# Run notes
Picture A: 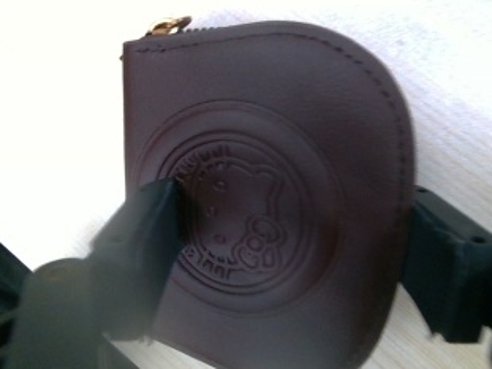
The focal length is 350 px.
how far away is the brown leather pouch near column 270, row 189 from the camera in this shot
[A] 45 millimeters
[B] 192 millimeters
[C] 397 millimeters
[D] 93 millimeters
D
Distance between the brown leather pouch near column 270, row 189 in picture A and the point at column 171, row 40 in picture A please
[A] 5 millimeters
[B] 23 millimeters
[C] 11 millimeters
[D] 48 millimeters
D
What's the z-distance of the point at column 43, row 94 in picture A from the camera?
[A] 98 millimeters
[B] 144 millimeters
B
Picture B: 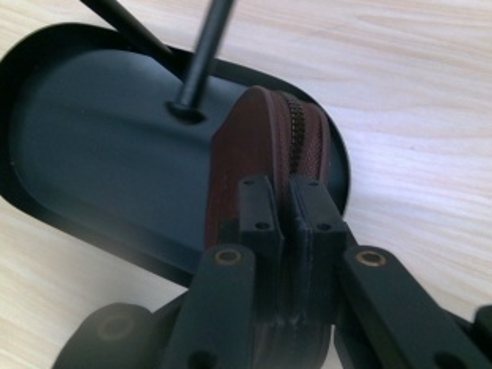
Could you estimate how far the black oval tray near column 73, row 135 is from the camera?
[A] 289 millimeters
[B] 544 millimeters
A
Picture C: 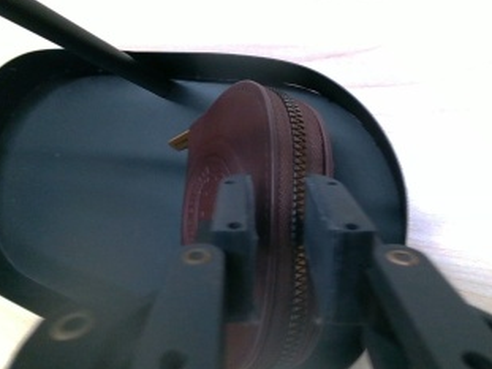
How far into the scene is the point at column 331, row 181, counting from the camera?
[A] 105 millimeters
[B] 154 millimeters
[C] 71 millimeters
A
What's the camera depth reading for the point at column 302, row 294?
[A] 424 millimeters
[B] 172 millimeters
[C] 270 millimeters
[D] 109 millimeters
D
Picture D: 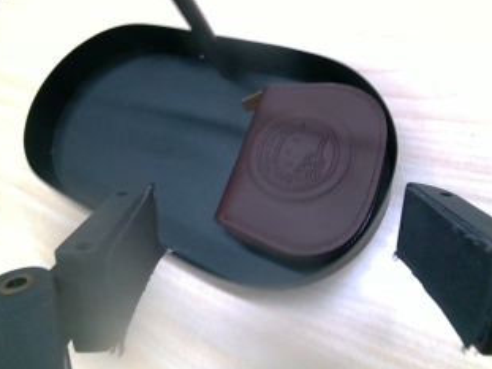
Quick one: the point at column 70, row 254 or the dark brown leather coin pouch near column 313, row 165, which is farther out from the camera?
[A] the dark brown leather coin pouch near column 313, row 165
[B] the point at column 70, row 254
A
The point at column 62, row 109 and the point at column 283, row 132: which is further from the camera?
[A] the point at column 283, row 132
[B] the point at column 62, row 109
B
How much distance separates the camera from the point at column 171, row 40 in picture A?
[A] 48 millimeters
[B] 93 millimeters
B
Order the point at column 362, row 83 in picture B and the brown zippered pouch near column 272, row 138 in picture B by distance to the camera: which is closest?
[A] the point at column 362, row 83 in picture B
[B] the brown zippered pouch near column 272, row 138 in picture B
B
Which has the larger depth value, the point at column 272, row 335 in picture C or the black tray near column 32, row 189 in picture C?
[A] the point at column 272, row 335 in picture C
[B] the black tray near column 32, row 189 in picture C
B
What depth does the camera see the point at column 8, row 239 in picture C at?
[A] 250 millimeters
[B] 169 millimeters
A
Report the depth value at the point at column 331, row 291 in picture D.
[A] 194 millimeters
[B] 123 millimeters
A
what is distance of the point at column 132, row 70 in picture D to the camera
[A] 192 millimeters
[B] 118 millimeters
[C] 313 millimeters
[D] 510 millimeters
C
